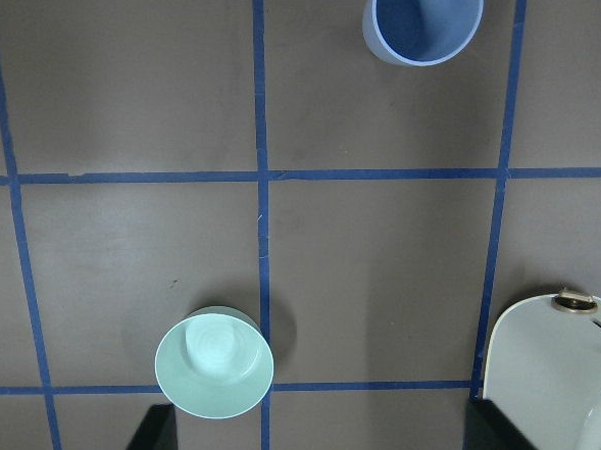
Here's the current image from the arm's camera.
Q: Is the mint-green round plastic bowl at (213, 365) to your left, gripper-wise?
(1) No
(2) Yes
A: 2
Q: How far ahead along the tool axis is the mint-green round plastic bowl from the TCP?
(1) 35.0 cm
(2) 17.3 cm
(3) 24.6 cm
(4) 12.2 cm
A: 1
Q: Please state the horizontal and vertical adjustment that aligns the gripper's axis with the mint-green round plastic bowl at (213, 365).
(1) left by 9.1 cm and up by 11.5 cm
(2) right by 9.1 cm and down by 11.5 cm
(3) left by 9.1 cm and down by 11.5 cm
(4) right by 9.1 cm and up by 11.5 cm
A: 3
